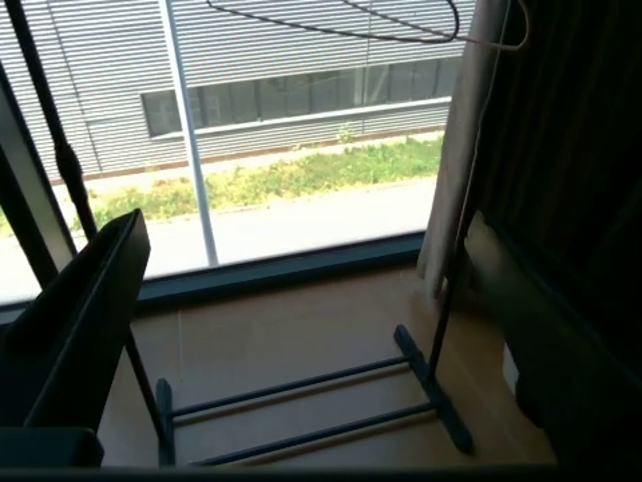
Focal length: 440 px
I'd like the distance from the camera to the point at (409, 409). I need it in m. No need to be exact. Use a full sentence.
In camera coordinates, the point at (409, 409) has a depth of 1.2 meters.
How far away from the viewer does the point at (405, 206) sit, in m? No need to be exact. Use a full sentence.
The z-distance from the camera to the point at (405, 206) is 1.8 meters.
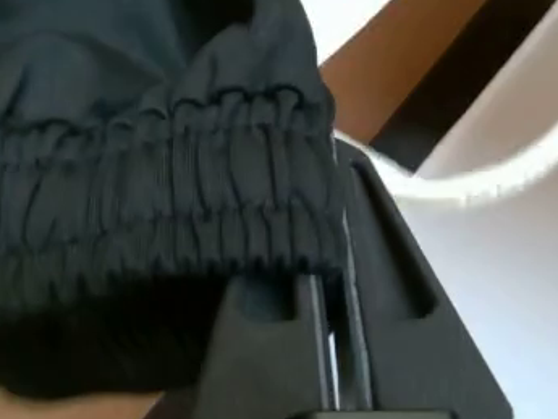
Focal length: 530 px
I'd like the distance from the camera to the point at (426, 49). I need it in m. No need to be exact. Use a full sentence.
In camera coordinates, the point at (426, 49) has a depth of 0.7 meters.
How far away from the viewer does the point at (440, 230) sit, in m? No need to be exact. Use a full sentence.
The z-distance from the camera to the point at (440, 230) is 0.6 meters.
